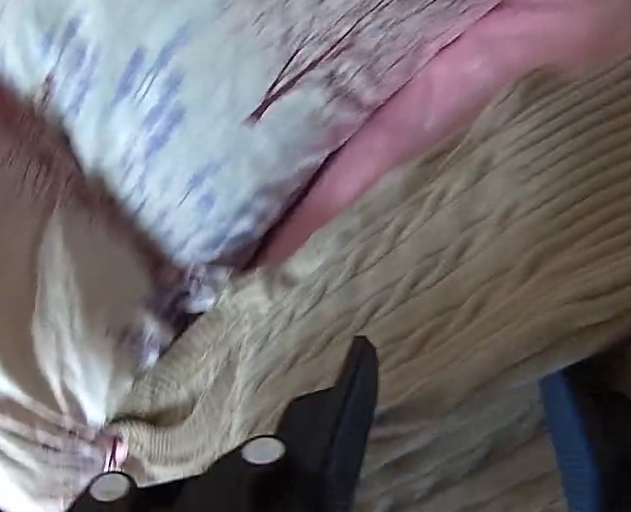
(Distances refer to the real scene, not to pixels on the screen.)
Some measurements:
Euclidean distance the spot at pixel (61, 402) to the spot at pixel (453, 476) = 0.35 meters.
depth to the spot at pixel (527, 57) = 0.19 meters.
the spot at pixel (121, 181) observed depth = 0.30 meters.
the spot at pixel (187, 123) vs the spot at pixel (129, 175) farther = The spot at pixel (129, 175).
